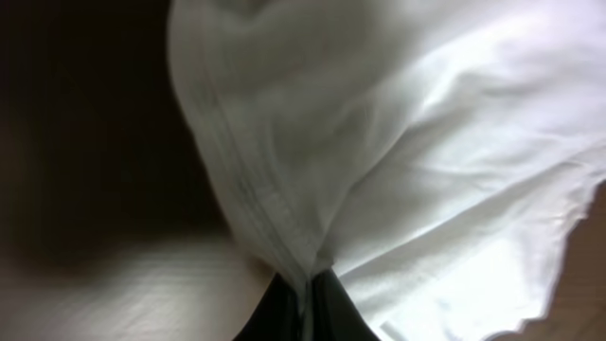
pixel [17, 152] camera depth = 7 centimeters
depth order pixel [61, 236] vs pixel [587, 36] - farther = pixel [587, 36]
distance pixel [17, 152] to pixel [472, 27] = 16 centimeters
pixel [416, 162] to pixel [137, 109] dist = 10 centimeters
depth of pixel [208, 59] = 9 centimeters
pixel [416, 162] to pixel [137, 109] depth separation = 5 centimeters
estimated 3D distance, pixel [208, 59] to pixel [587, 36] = 20 centimeters
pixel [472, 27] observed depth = 12 centimeters
